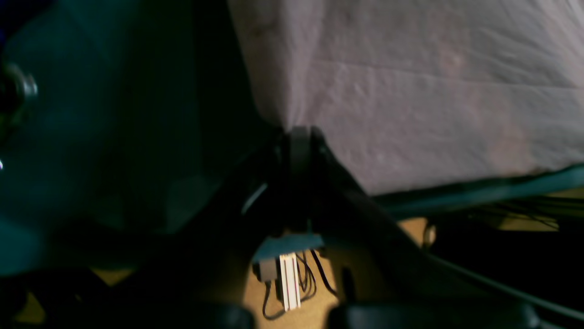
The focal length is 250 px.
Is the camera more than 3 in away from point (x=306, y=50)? Yes.
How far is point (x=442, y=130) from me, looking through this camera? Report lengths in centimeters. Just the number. 18.2
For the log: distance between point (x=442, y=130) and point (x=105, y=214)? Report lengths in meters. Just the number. 0.224
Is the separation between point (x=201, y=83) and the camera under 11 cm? No.
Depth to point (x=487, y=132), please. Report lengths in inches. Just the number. 7.6
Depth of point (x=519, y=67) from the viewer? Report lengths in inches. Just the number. 7.9
